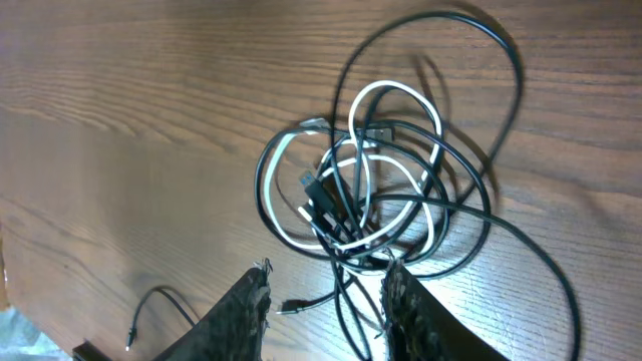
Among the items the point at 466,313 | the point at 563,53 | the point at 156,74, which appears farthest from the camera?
the point at 156,74

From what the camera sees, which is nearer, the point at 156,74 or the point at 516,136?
the point at 516,136

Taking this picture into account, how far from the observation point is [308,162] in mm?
295

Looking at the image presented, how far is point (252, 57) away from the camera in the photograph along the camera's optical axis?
12.32 inches

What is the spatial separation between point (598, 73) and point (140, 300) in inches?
21.91

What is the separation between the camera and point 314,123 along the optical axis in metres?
0.288

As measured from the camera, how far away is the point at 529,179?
212mm

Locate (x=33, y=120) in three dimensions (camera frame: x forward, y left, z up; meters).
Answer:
(0.573, 0.505, 0.103)

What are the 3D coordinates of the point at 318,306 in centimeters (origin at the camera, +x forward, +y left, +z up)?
(30.9, 0.0, -12.1)

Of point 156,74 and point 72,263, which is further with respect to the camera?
point 72,263

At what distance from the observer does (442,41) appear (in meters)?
0.228

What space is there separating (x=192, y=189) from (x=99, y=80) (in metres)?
0.229

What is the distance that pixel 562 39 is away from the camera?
19.5cm

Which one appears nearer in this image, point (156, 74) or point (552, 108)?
point (552, 108)

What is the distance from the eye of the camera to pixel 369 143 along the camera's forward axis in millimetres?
260

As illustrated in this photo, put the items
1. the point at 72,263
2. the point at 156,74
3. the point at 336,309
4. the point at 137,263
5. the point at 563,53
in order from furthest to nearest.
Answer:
the point at 72,263 > the point at 137,263 > the point at 156,74 > the point at 336,309 > the point at 563,53

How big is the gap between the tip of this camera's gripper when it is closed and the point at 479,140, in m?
0.181

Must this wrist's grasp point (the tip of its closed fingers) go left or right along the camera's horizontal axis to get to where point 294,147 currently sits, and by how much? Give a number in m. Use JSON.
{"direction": "left", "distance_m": 0.022}

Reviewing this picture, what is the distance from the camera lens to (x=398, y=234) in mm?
253

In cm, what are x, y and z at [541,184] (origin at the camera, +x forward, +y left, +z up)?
(20.9, -14.4, -0.3)

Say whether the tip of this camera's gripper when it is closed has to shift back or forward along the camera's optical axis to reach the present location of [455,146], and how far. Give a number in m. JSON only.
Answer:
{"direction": "forward", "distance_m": 0.137}

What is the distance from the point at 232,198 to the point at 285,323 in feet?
0.464

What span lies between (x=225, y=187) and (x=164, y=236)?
13.5 centimetres

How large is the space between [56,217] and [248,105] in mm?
488

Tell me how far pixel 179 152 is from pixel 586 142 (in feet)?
1.237

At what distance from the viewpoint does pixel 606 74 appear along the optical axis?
0.187 metres

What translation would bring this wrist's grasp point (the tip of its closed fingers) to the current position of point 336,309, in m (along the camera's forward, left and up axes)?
(0.200, -0.017, -0.084)
